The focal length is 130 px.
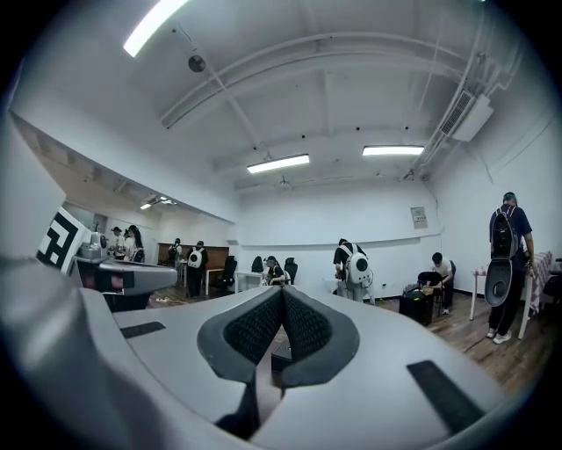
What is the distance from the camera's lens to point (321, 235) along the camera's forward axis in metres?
3.66

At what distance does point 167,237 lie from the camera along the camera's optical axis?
19.349 ft

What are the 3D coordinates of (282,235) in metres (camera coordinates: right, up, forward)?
(0.021, -0.468, 4.046)

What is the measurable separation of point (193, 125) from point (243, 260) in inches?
159.96

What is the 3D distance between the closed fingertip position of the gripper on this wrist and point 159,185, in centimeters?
322.1

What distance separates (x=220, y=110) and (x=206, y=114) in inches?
12.93

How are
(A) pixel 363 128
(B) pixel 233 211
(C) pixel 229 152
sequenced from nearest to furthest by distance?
(A) pixel 363 128, (C) pixel 229 152, (B) pixel 233 211

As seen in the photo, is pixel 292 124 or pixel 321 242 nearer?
pixel 292 124

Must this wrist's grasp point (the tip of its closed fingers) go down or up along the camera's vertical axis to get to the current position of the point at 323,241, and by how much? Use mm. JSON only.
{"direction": "down", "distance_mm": 548}

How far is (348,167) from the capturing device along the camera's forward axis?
3.40m

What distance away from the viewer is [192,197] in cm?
288.6

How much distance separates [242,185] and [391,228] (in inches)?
187.30

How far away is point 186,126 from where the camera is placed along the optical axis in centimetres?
218.4

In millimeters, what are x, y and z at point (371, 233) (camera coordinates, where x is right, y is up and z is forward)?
(2415, -367, 3206)

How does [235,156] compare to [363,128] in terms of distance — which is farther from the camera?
[235,156]

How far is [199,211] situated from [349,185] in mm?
4292

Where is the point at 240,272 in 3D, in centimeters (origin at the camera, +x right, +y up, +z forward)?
(-120.7, -154.7, 363.8)

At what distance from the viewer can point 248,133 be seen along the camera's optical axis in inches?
102.98

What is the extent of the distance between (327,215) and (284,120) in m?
2.66

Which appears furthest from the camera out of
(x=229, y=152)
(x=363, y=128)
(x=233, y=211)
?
(x=233, y=211)

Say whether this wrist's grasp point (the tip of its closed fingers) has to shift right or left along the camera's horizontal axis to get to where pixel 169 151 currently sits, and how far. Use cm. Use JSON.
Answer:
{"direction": "left", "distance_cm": 245.9}

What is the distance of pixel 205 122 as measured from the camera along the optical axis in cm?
223.7

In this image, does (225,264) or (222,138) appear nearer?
(222,138)

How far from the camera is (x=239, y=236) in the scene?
448.9 centimetres

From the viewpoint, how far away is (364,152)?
2120 millimetres

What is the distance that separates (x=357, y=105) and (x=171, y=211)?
8.63 meters

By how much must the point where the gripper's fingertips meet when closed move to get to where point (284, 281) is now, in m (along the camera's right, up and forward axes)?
(0.084, -1.383, 2.819)
